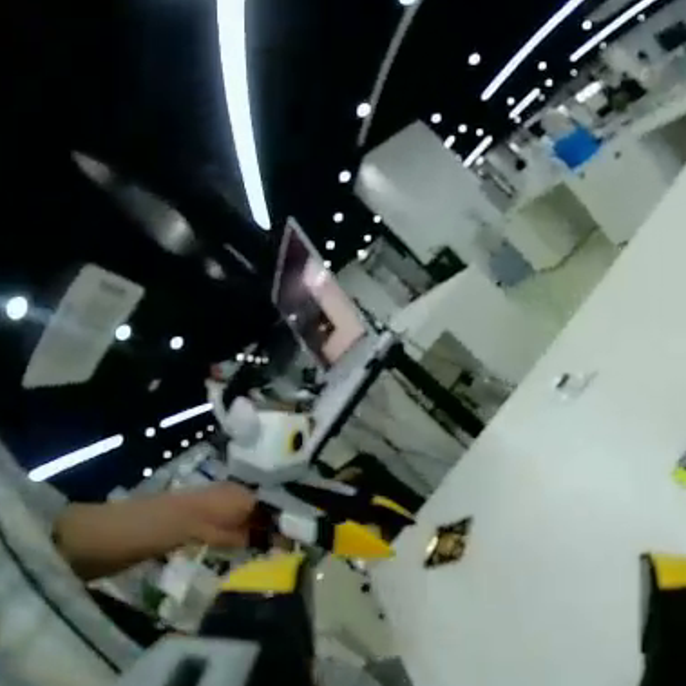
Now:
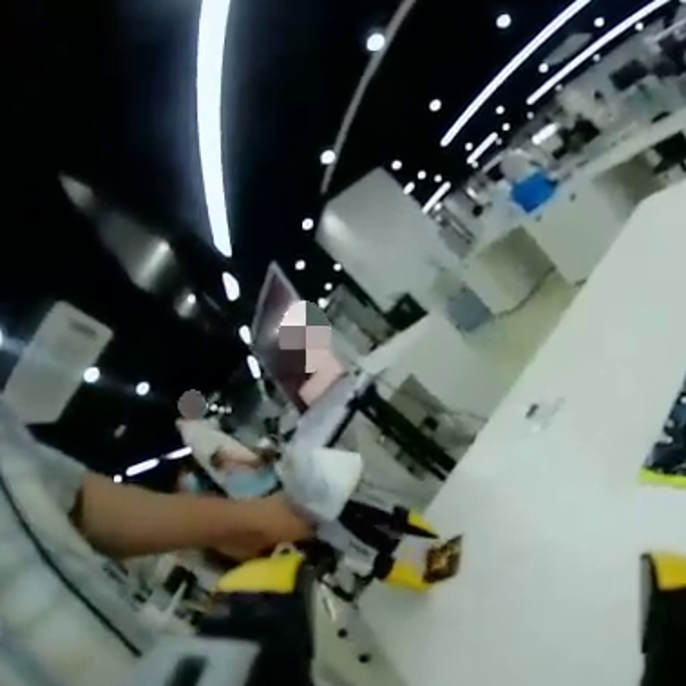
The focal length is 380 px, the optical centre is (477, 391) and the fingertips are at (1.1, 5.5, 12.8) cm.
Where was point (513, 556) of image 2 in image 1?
[525, 543]
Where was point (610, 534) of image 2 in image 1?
[631, 532]
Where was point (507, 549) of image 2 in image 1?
[520, 535]
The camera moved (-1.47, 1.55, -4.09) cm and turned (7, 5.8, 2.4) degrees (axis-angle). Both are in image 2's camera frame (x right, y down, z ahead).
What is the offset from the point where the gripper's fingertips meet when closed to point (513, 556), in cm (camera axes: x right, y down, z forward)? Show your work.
Same point in image 1: (525, 543)
Lens distortion: small
With the camera's turn undone = (525, 543) rotated by (-7, -5.8, -2.4) degrees = (496, 597)
Parallax in y = 597 − 556 = 41 px
Pixels from centre = 597 − 391 = 206 px
Depth = (focal length × move down − pixels from centre × move ahead) ÷ parallax = (380 × 1.55 − 206 × (-4.09)) ÷ 41 = (589 − (-842.54)) ÷ 41 = 1431.54 ÷ 41 = 34.9 cm
Right of the camera ≈ 3.5 cm
Down from the camera ≈ 16.3 cm
Offset = (right, down, depth) − fingertips = (3.5, 16.3, 34.9) − (1.1, 5.5, 12.8) = (2.4, 10.8, 22.1) cm
Would closing now pinch that exact spot? no
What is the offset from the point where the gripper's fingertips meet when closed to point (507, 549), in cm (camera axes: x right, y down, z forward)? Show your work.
Same point in image 1: (520, 535)
Lens distortion: small
With the camera's turn undone = (520, 535) rotated by (-7, -5.8, -2.4) degrees = (490, 588)
Parallax in y = 588 − 549 = 39 px
Pixels from centre = 588 − 391 = 197 px
Depth = (focal length × move down − pixels from centre × move ahead) ÷ parallax = (380 × 1.55 − 197 × (-4.09)) ÷ 39 = (589 − (-805.73)) ÷ 39 = 1394.73 ÷ 39 = 35.8 cm
Right of the camera ≈ 3.1 cm
Down from the camera ≈ 15.9 cm
Offset = (right, down, depth) − fingertips = (3.1, 15.9, 35.8) − (1.1, 5.5, 12.8) = (2.0, 10.4, 23.0) cm
Would closing now pinch that exact spot? no
